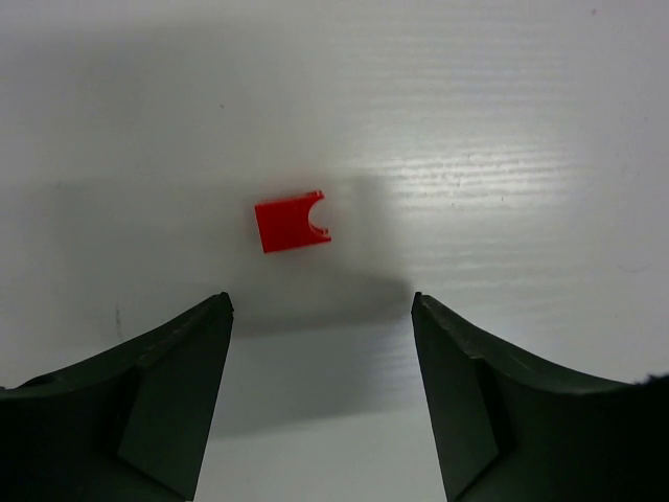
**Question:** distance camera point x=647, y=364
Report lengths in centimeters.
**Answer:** Maybe 17cm.

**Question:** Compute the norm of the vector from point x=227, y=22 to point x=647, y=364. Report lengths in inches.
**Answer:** Just about 8in.

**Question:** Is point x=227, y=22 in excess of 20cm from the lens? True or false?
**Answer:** False.

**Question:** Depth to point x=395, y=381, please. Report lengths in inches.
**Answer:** 6in.

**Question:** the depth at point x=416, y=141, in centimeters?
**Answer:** Roughly 14cm from the viewpoint.

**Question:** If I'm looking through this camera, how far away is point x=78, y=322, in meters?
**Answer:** 0.15m from the camera.

